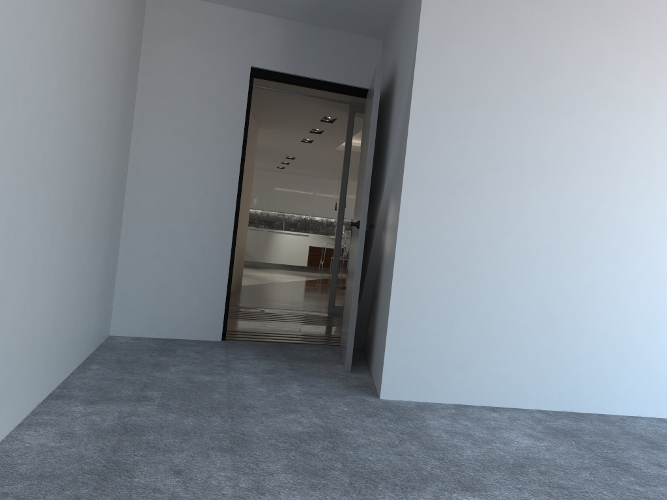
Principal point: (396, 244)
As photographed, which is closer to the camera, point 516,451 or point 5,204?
point 5,204

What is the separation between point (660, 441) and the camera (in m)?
2.90

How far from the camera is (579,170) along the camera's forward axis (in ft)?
10.9

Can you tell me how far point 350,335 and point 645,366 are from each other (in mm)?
1797

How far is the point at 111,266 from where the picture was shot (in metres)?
3.87

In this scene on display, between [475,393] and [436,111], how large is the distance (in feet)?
5.23

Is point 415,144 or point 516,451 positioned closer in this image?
point 516,451

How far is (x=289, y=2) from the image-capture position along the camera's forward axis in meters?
4.09

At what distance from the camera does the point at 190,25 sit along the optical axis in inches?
166

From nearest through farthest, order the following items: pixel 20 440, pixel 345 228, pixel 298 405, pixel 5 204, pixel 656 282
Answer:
pixel 5 204 → pixel 20 440 → pixel 298 405 → pixel 656 282 → pixel 345 228

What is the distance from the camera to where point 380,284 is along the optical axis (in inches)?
148

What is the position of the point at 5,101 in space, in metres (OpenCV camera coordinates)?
(-1.19, -0.44, 1.74)

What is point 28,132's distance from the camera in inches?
77.9

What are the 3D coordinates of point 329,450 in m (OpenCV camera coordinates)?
(-0.27, 0.82, 2.29)

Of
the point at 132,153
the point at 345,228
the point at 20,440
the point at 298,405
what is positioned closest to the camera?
the point at 20,440

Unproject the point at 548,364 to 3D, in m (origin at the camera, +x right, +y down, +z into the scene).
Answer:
(0.87, 0.69, 3.29)

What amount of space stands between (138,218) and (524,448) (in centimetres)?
309

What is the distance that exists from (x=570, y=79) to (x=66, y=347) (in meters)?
3.06

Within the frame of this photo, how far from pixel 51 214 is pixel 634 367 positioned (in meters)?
3.11

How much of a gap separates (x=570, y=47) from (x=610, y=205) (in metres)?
0.94

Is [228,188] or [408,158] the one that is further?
[228,188]

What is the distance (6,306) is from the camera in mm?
1940

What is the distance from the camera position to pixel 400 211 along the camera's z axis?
3157mm
